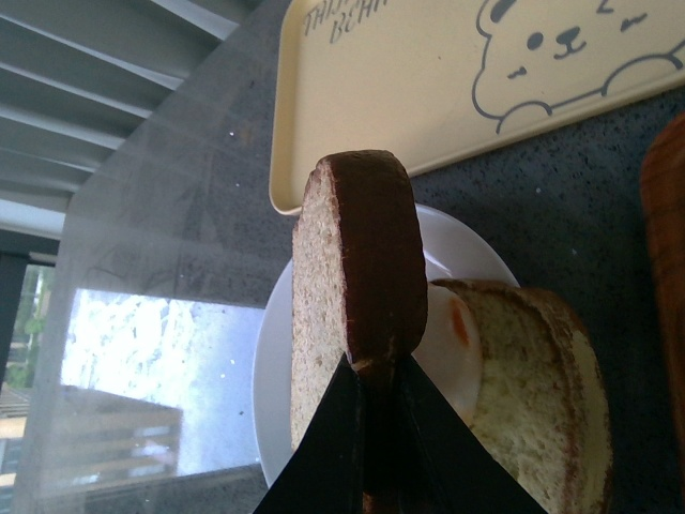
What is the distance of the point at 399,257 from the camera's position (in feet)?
0.309

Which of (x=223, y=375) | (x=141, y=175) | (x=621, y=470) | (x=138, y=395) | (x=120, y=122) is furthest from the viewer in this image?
(x=120, y=122)

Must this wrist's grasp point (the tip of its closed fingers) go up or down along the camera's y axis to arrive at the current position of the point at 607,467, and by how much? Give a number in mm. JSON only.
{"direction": "down", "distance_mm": 38}

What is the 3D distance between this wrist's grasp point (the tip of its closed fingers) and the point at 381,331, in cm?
1.5

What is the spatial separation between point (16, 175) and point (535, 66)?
1081 millimetres

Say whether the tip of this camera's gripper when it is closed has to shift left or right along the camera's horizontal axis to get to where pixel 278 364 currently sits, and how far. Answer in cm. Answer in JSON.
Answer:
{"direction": "left", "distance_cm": 5.1}

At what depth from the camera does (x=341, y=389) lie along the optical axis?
8.0 centimetres

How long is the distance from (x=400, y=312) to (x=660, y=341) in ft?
0.407

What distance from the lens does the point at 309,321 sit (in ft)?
0.425

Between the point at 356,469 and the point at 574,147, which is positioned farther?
the point at 574,147

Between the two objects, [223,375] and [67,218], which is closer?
[223,375]

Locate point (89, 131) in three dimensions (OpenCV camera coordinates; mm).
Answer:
(-462, -239, 770)

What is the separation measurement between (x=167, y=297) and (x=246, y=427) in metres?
0.237

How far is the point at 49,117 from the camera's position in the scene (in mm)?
723

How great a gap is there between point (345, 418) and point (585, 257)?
0.152 metres

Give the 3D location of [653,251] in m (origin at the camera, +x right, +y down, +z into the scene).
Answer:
(0.114, -0.004, 0.154)

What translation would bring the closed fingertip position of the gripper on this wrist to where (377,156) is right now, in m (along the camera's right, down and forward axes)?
(0.001, -0.049, 0.007)

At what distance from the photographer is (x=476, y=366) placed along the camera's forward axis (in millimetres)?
143

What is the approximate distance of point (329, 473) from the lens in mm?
62

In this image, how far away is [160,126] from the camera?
0.657 m

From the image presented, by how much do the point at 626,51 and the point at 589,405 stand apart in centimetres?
15.3

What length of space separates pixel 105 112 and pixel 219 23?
0.323 metres

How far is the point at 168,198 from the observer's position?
1.887 feet

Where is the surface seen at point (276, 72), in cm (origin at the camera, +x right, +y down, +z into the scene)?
(-6.6, -18.8, 42.1)

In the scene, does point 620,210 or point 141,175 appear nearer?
point 620,210

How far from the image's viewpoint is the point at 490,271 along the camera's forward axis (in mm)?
180

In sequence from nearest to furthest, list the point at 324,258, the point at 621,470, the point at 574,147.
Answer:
the point at 324,258, the point at 621,470, the point at 574,147
